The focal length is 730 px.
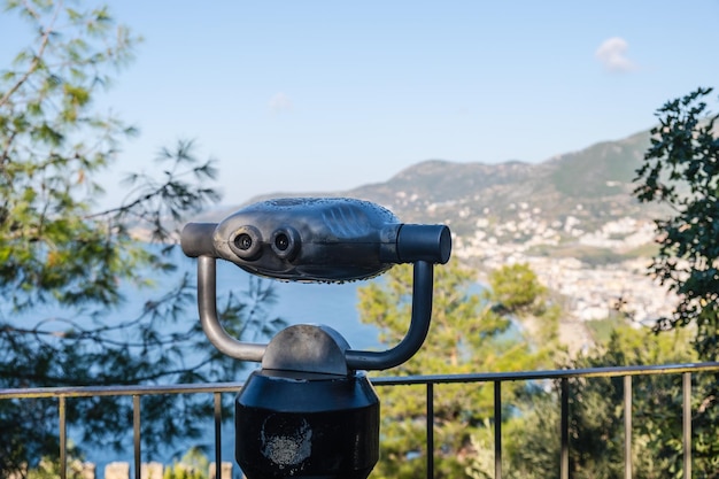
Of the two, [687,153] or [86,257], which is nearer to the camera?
[687,153]

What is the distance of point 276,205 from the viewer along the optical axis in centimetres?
97

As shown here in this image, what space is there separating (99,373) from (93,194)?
1.25 meters

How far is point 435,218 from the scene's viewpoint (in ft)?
51.1

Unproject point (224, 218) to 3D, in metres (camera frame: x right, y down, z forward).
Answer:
(-0.18, -0.03, 0.99)

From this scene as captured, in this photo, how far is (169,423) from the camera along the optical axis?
4.30 metres

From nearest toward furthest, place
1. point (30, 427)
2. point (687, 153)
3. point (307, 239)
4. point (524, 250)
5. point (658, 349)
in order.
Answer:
point (307, 239) < point (687, 153) < point (30, 427) < point (658, 349) < point (524, 250)

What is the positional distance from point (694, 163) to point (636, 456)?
2.87 meters

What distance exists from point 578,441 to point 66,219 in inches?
167

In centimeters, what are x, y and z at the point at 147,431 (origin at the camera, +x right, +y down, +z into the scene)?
(-124, 112, 425)

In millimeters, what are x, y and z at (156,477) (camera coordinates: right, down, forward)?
(-1814, 2127, 6523)

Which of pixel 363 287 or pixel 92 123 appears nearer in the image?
pixel 92 123

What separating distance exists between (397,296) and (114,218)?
6859mm

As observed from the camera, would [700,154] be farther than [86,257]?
No

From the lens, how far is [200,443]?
429cm

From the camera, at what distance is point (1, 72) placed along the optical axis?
4.73 metres

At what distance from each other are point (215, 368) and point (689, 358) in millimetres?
4415

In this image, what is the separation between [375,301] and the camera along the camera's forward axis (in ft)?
36.8

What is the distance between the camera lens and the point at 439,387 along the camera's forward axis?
1035 centimetres

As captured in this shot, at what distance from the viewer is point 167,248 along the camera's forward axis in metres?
4.77

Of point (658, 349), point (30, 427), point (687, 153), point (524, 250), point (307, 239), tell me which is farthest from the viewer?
point (524, 250)

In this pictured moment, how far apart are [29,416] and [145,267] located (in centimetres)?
114

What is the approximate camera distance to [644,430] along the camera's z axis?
5098mm
